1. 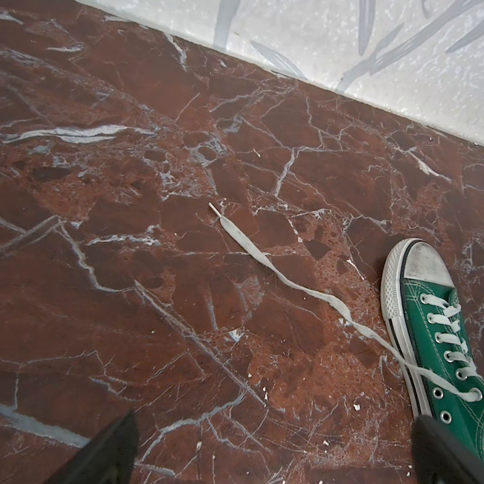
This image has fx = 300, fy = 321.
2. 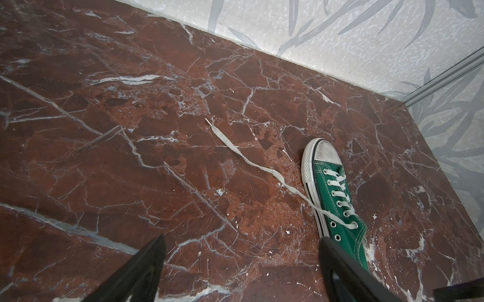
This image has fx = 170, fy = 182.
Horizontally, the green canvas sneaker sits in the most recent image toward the right.
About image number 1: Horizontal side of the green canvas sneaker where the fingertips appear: left
